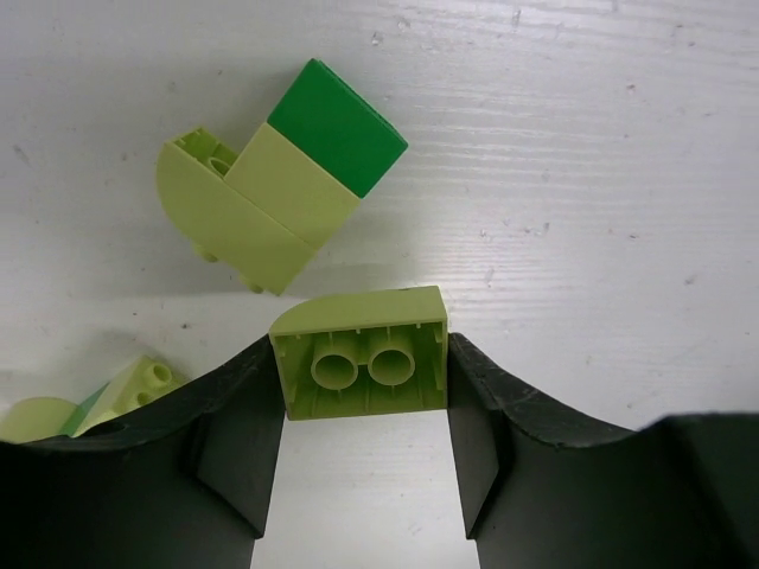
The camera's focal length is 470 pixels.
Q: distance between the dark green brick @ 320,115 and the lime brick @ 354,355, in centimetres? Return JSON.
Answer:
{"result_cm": 6}
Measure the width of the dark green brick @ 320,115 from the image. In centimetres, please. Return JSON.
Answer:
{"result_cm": 2}
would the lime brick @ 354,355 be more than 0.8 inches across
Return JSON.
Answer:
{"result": true}
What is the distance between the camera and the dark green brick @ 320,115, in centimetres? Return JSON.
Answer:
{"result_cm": 11}
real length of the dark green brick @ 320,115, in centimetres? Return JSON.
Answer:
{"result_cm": 3}
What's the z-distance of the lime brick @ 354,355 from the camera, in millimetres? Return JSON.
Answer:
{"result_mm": 127}
